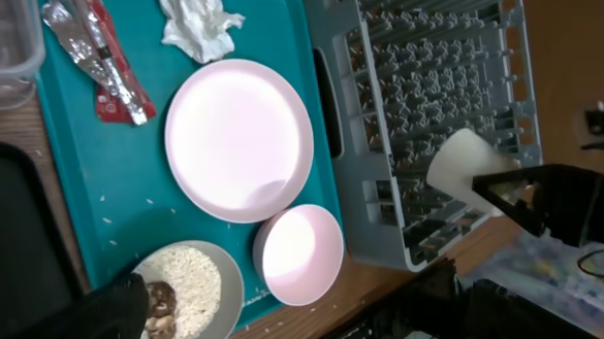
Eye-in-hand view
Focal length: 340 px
What depth does the camera see the spot at (498, 136) at? Answer in a sentence.
In this image, the depth of the spot at (498, 136) is roughly 72.1 cm.
What's the range from the camera to the spot at (0, 156)? Answer in a sentence.
From the look of it, the spot at (0, 156) is 27.6 cm from the camera.
Is the spot at (30, 183) or the spot at (346, 243) the nearer one? Answer in a sentence.
Of the spot at (30, 183) and the spot at (346, 243), the one in front from the camera's view is the spot at (30, 183).
Which has the lower depth value, the spot at (180, 40) or the spot at (553, 302)? Answer in a sentence.
When the spot at (180, 40) and the spot at (553, 302) are compared by distance to the camera, the closer is the spot at (180, 40).
From this vantage point, how far off is the spot at (395, 247)? Answer in a sentence.
Looking through the camera, the spot at (395, 247) is about 43.2 cm away.
I'm wondering how far the spot at (30, 183) is from the spot at (395, 247). Answer in a sentence.
Measured point to point, the spot at (395, 247) and the spot at (30, 183) are 39.2 cm apart.
If I drew a straight line from the spot at (0, 156) to the spot at (180, 40), how long would it be? Answer in a sentence.
The spot at (180, 40) lies at a distance from the spot at (0, 156) of about 18.9 cm.
